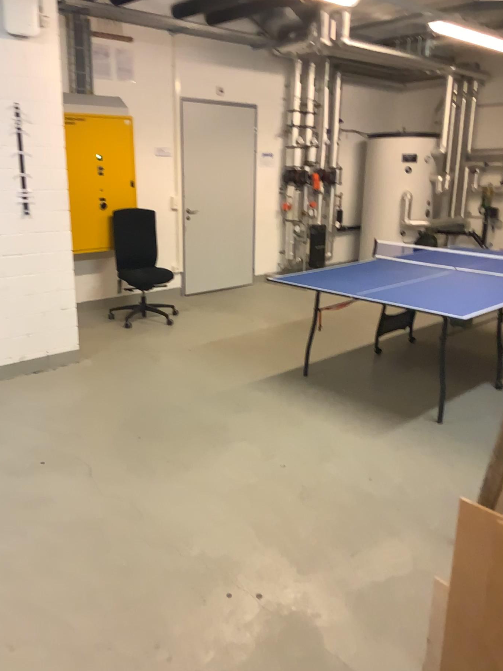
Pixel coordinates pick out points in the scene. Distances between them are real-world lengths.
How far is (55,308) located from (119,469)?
1.86 metres

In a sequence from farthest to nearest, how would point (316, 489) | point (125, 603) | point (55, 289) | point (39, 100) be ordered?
1. point (55, 289)
2. point (39, 100)
3. point (316, 489)
4. point (125, 603)

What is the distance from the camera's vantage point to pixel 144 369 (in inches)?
178

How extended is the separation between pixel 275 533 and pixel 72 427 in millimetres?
1541

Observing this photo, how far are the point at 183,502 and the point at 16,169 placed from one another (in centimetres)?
262

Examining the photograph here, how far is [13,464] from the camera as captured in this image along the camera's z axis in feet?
10.1

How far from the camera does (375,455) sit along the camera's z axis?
328 centimetres

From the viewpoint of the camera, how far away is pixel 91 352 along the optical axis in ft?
15.9

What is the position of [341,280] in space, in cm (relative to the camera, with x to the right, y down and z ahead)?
(63, -39, 414)

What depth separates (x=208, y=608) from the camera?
214cm

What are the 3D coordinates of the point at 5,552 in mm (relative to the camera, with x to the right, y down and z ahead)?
(-1000, 884, 2406)

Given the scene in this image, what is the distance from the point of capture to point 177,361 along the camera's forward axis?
4.73 metres

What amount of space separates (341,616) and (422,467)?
1.24m

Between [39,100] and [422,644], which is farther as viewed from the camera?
[39,100]

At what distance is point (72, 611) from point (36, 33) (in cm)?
358

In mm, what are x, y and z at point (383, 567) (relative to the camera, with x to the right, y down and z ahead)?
(526, 923, 2375)

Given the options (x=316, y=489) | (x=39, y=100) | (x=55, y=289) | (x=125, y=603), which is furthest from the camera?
(x=55, y=289)

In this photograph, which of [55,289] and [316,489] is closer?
[316,489]

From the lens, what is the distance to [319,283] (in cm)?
408

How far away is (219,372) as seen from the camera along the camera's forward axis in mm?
4525

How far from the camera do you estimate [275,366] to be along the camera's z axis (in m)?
4.67

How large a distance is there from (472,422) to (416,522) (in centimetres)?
125
